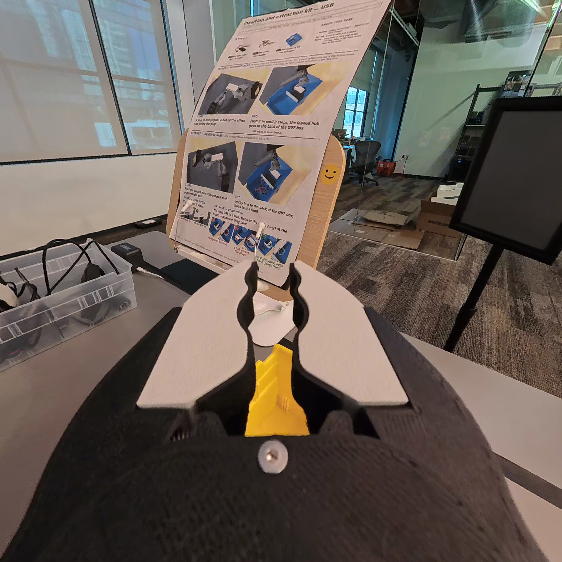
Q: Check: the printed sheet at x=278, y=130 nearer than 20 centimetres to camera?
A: Nope.
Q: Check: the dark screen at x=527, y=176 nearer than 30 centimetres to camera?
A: Nope.
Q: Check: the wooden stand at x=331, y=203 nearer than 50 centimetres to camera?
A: Yep.
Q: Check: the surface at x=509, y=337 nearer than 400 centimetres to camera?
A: Yep.
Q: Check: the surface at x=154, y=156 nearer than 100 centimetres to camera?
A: Nope.
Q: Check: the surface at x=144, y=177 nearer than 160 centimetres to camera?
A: Nope.
